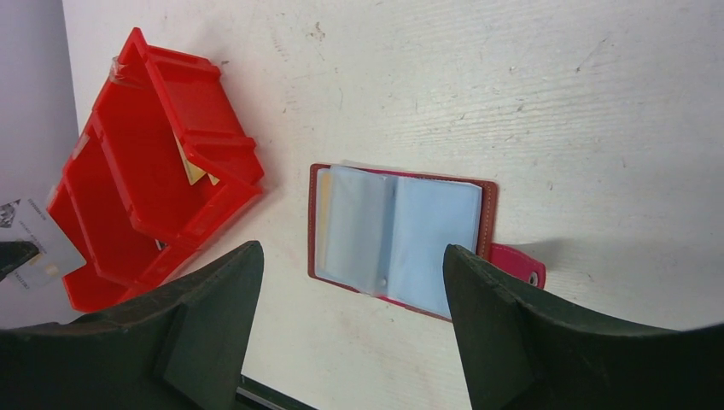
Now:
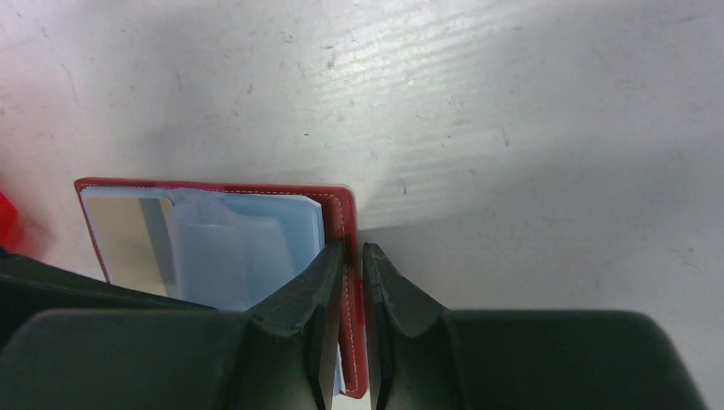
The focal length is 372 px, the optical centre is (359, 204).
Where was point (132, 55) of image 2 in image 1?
[390, 89]
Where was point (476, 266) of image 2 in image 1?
[591, 242]
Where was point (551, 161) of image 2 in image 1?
[652, 180]
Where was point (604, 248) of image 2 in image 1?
[682, 238]
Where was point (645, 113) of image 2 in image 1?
[716, 158]
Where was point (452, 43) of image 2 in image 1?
[599, 107]
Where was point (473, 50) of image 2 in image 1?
[611, 112]
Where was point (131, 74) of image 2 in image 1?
[385, 99]
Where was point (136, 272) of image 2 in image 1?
[341, 222]
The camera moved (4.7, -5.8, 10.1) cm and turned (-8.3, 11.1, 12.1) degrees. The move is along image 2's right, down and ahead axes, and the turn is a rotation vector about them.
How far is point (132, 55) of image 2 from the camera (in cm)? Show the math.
Match in image 1: (390, 89)
Lens distortion: small
With the camera's turn undone = (390, 89) rotated by (8.3, -11.1, -12.1) degrees = (285, 29)
Shift in x = 285 − 132 = 153 px
Pixels from centre = 285 − 359 = -74 px
Depth = (focal length × move right − pixels from centre × move ahead) / shift = (372 × 4.7 − (-74) × 10.1) / 153 = (1748.4 − (-747.4)) / 153 = 2495.8 / 153 = 16.3 cm
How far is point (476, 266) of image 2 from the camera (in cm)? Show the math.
Match in image 1: (591, 242)
Lens distortion: small
With the camera's turn undone = (591, 242) rotated by (8.3, -11.1, -12.1) degrees = (499, 149)
Shift in y = 149 − 266 = -117 px
Pixels from centre = 149 − 204 = -55 px
Depth = (focal length × move down − pixels from centre × move ahead) / shift = (372 × (-5.8) − (-55) × 10.1) / (-117) = (-2157.6 − (-555.5)) / (-117) = -1602.1 / (-117) = 13.7 cm
